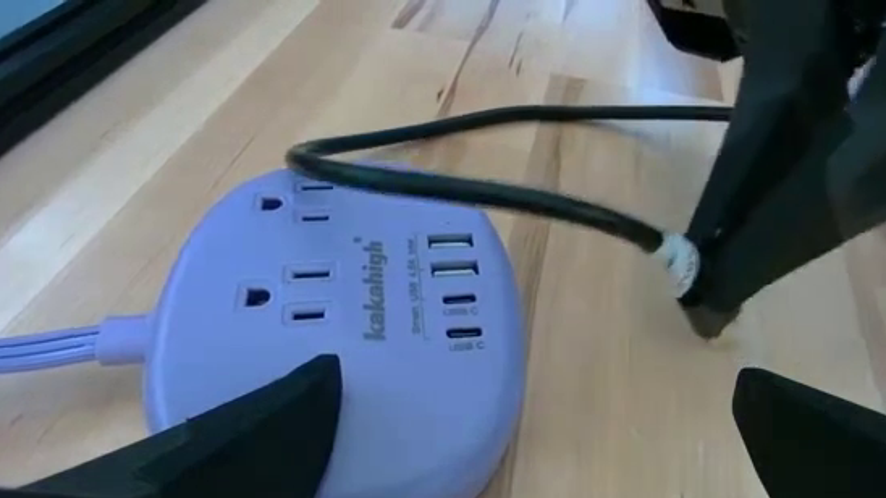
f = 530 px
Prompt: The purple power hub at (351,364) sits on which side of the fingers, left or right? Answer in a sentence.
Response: Relative to the gripper, the purple power hub at (351,364) is on the left.

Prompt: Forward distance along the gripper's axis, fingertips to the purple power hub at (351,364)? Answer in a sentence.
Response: The along-axis distance from the fingertips to the purple power hub at (351,364) works out to 0.007 metres.

